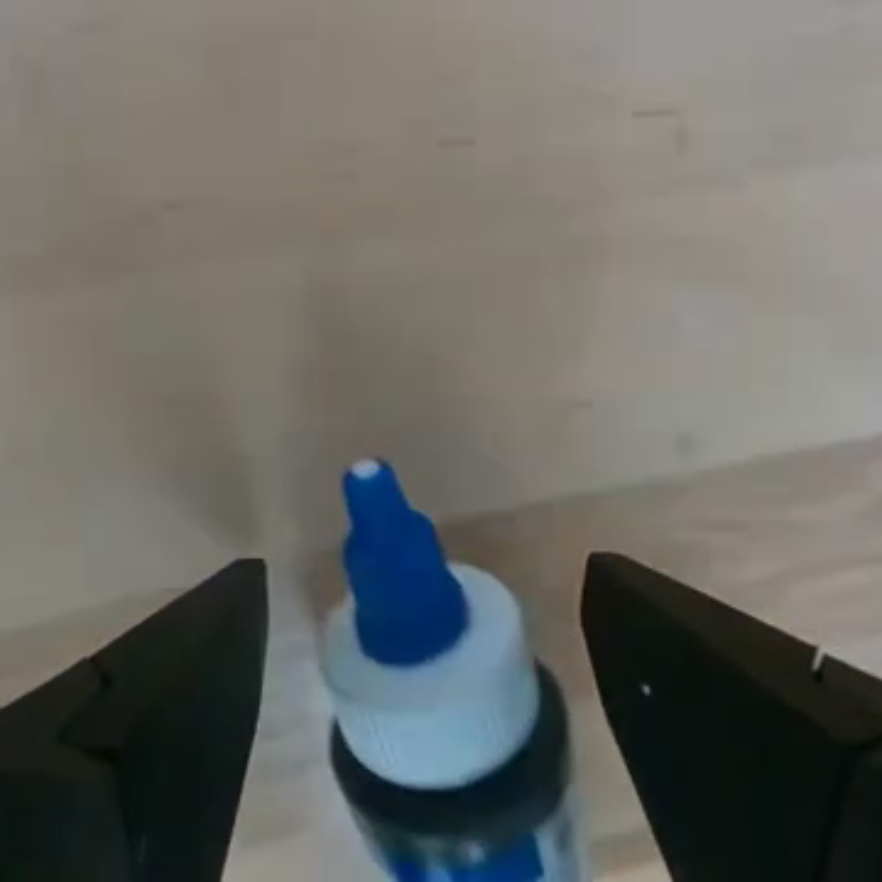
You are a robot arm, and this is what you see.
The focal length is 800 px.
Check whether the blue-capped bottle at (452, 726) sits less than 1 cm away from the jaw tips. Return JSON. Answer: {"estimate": false}
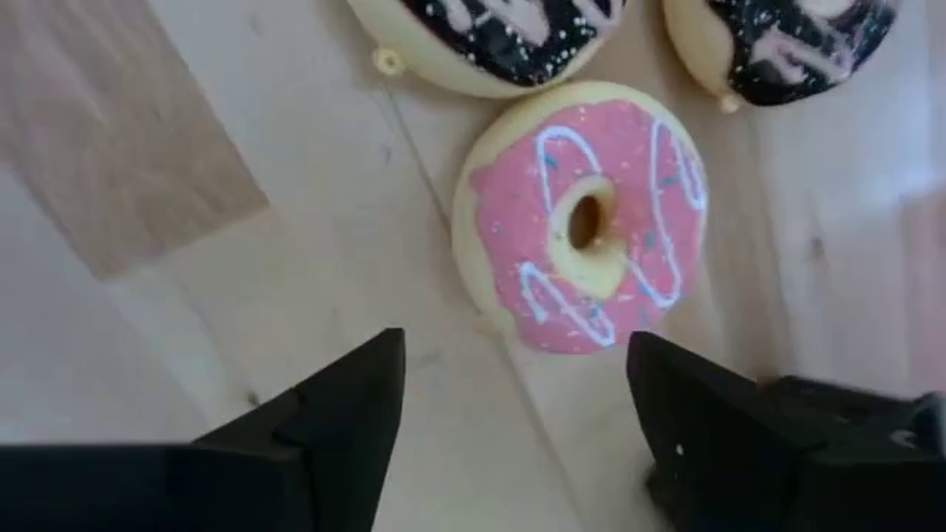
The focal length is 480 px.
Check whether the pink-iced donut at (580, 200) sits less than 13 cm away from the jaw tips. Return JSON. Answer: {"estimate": true}
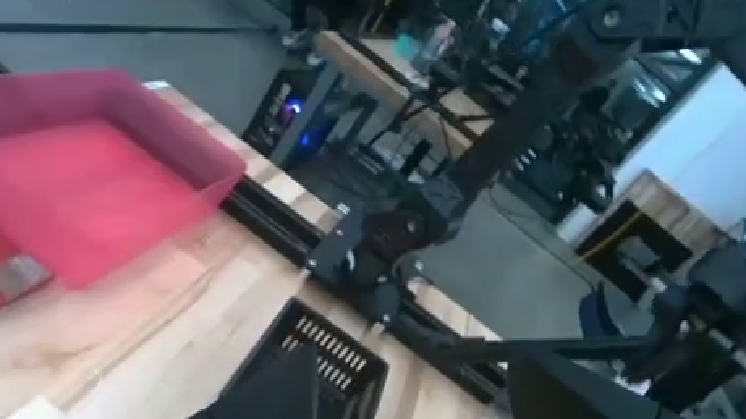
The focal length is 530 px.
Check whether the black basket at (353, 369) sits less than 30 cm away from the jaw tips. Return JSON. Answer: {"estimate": false}
